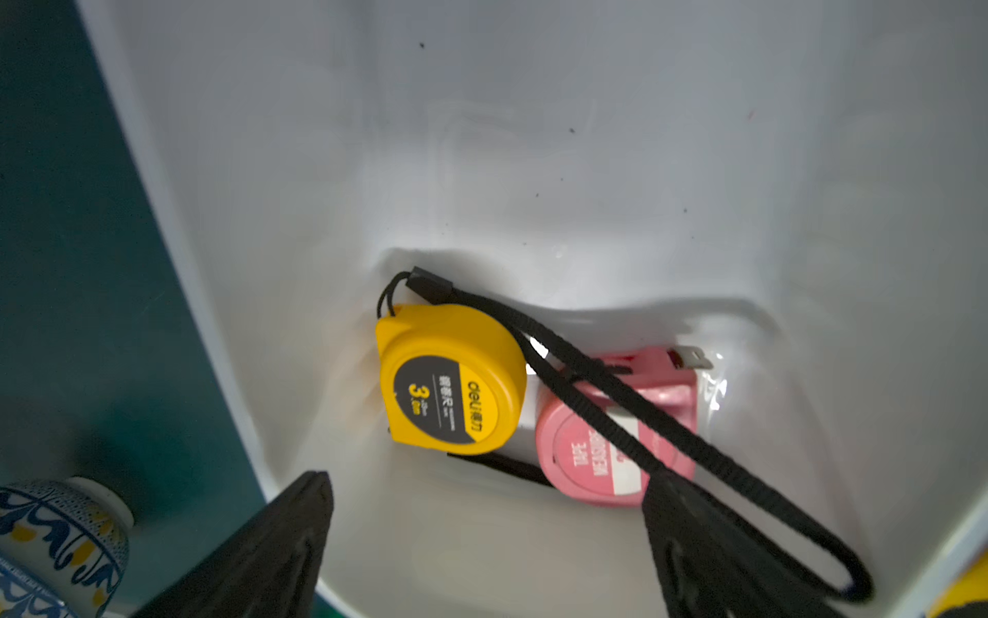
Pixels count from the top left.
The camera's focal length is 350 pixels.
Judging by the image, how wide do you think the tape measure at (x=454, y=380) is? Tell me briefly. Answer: 5.3 cm
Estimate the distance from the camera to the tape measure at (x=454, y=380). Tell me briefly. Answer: Roughly 11.8 cm.
